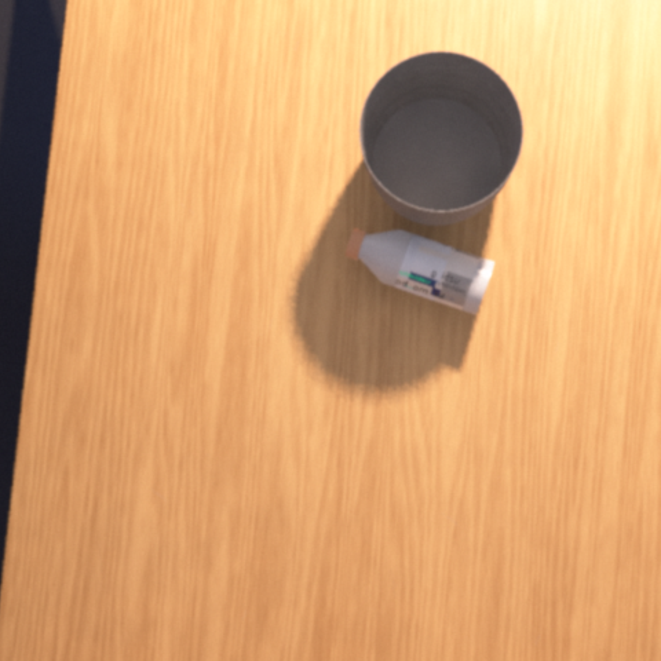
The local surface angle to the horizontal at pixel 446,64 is 88°.
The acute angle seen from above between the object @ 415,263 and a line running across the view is 20°.
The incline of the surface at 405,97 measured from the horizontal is 82°.
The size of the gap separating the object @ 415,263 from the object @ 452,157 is 1.3 cm.
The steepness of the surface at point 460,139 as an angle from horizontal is 0°.
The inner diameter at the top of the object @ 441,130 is 15.3 cm.
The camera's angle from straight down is 6°.
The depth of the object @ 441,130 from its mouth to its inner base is 11.5 cm.
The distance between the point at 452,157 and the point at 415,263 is 13.5 cm.
